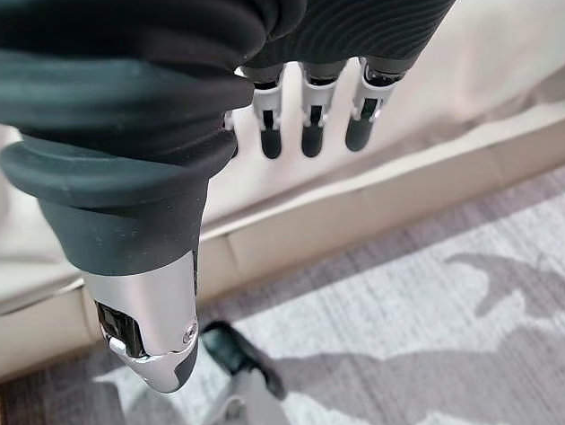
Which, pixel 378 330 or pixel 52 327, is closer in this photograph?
pixel 52 327

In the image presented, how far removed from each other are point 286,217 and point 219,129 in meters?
0.360

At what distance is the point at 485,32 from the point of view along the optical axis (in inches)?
13.57

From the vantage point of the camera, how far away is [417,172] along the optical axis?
45.7cm

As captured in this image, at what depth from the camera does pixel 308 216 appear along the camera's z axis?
0.429 metres

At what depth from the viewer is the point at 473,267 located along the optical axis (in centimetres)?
64.6

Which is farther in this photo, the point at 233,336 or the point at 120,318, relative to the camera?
the point at 233,336

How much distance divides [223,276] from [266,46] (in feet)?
1.156

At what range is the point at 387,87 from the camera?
0.137 metres

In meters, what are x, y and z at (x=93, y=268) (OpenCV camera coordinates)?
(-0.043, 0.013, 0.062)

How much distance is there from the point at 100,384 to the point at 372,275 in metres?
0.611

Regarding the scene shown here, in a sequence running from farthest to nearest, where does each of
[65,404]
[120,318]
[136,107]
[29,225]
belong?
[65,404], [29,225], [120,318], [136,107]

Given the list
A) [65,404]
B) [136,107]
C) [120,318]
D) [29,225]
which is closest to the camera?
[136,107]

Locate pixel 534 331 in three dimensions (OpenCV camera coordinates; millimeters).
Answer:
(513, 242, 587)

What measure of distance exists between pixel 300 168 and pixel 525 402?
61.6 centimetres

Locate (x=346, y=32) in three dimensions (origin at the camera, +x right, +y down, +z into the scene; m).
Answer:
(0.020, -0.056, 0.093)

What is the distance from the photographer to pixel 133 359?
0.076 metres

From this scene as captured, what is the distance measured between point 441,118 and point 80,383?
0.803m

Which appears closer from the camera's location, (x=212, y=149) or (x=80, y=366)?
(x=212, y=149)

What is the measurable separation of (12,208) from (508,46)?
0.602 metres

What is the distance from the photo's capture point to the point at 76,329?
1.209 ft

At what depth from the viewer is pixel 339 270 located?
0.641m

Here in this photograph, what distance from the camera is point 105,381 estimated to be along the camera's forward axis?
1.780ft
